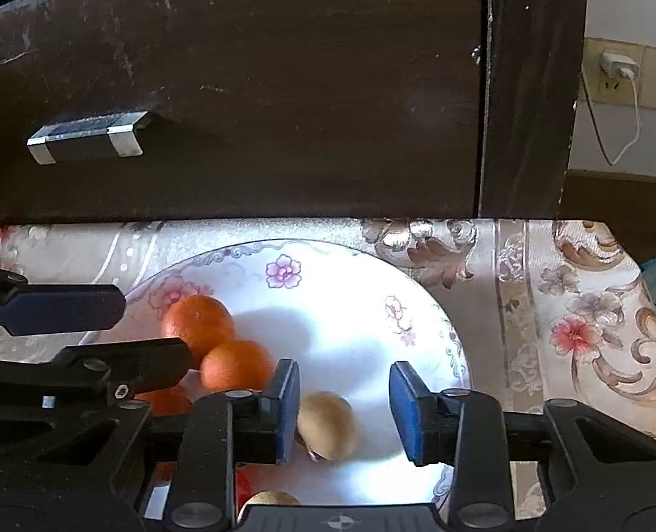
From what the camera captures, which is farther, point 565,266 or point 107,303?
point 565,266

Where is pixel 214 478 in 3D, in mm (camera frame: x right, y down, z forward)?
(-17, 32, 67)

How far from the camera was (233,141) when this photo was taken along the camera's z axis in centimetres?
26.1

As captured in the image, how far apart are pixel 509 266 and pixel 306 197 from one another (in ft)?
0.390

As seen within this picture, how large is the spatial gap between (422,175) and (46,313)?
192 mm

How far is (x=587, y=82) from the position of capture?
0.542 metres

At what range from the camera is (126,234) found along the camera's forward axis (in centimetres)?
30.8

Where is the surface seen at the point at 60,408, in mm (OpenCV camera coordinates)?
(-67, 36, 106)

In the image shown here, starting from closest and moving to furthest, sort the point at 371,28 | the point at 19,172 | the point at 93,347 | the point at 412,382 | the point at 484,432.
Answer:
the point at 484,432 < the point at 412,382 < the point at 93,347 < the point at 371,28 < the point at 19,172

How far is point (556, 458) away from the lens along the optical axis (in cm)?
7.3

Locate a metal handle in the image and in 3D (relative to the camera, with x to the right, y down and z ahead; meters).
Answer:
(87,135), at (-0.141, -0.075, 0.254)

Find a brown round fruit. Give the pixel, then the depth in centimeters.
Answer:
(328, 425), 17.7 centimeters

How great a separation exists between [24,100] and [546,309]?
1.112ft

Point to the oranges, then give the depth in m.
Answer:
[196, 323], 0.215 m

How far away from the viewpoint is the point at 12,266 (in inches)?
12.60

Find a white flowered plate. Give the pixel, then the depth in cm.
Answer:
(355, 303), 22.7 cm

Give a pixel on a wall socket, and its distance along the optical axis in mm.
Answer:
(637, 75), 509 mm

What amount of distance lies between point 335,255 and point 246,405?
0.139 meters

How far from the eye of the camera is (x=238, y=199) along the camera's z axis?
11.23 inches

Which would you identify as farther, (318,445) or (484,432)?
(318,445)

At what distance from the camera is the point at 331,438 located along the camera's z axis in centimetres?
17.6

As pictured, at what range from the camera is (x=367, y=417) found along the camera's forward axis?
0.196 m
